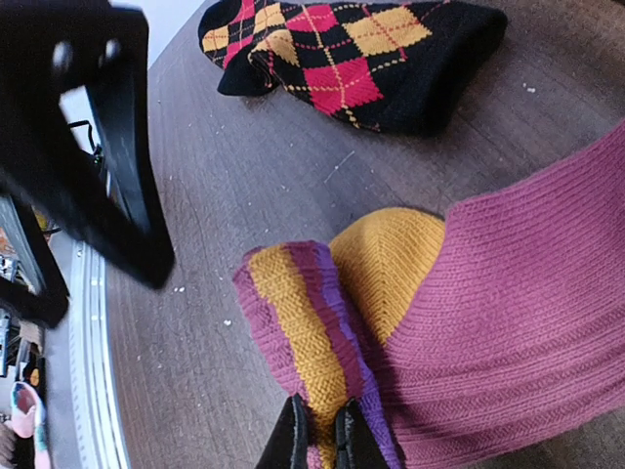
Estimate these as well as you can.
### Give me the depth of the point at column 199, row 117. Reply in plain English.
From the viewpoint of this photo, the point at column 199, row 117 is 24.3 centimetres away.

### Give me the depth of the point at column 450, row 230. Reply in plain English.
From the viewpoint of this photo, the point at column 450, row 230 is 8.4 centimetres away.

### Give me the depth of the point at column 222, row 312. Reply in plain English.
From the viewpoint of this photo, the point at column 222, row 312 is 15.4 centimetres away.

